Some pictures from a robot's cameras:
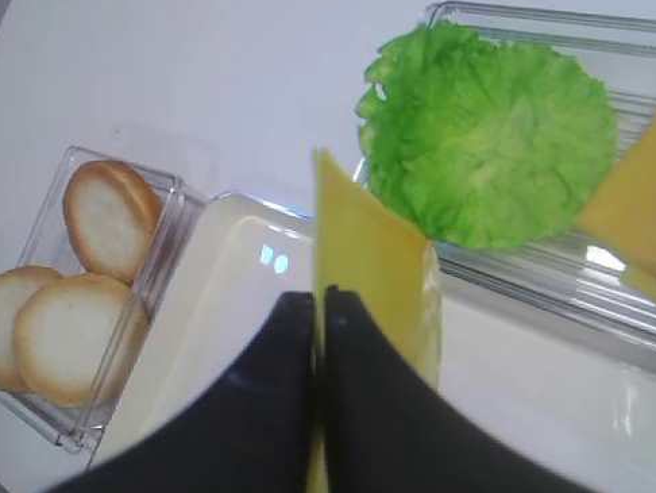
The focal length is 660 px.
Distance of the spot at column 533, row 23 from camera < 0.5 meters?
yes
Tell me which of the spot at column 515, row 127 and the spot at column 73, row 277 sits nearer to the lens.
The spot at column 515, row 127 is in front.
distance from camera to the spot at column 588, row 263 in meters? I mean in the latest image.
Around 0.331 meters.
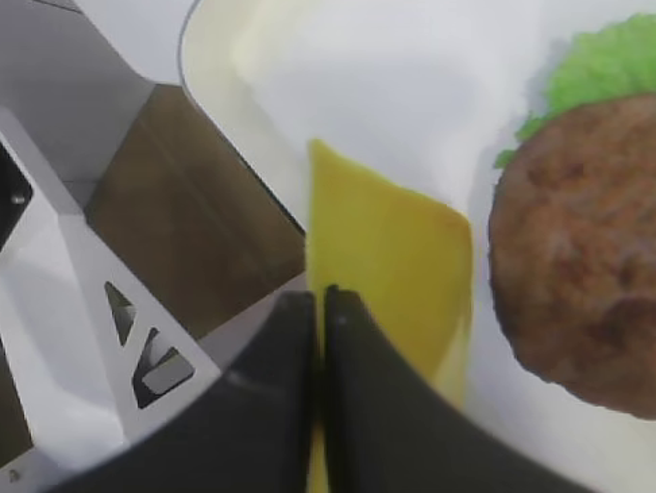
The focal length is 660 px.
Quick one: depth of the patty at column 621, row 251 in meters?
Around 0.182 meters.
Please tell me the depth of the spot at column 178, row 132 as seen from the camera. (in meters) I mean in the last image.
Its depth is about 1.424 meters.
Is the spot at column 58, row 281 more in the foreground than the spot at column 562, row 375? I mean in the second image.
no
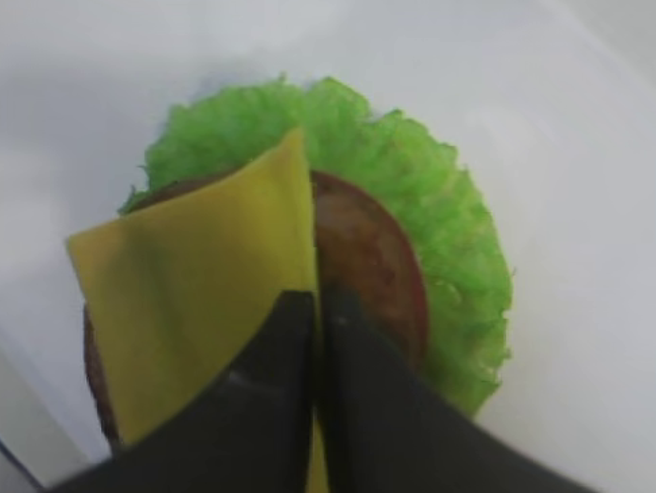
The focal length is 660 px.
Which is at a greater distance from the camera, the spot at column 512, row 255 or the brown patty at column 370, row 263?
I'd go with the spot at column 512, row 255.
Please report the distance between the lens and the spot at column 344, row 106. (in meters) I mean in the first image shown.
I'd estimate 0.459 meters.
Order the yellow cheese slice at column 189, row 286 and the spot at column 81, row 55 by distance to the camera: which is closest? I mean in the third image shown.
Going with the yellow cheese slice at column 189, row 286.
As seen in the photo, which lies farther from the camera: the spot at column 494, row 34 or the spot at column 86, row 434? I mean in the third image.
The spot at column 86, row 434 is the more distant one.
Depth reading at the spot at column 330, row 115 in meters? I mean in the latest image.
The camera is 0.182 meters from the spot at column 330, row 115.
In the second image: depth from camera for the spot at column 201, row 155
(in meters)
1.391 meters.
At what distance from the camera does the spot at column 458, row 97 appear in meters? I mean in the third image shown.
Maybe 0.192 meters.
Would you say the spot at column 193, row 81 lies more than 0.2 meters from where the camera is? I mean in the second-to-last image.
yes
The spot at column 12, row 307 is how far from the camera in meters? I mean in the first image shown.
It's roughly 0.484 meters from the lens.
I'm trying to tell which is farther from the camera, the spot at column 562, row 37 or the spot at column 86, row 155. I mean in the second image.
That would be the spot at column 86, row 155.
